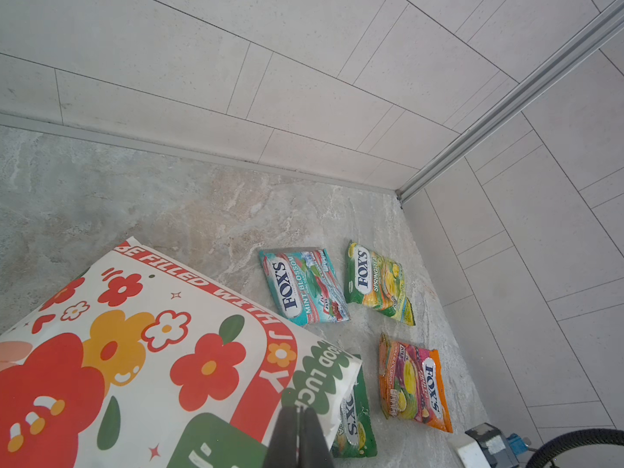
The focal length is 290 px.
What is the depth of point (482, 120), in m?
0.670
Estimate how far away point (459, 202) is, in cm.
73.6
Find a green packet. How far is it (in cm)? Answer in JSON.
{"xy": [354, 444], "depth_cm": 42.9}
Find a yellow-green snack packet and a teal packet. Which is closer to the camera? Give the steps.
Yellow-green snack packet: at (374, 288), depth ≈ 58.9 cm
Teal packet: at (307, 294), depth ≈ 50.2 cm
Depths: 50.2 < 58.9
Closer to the camera: teal packet
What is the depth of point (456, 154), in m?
0.733
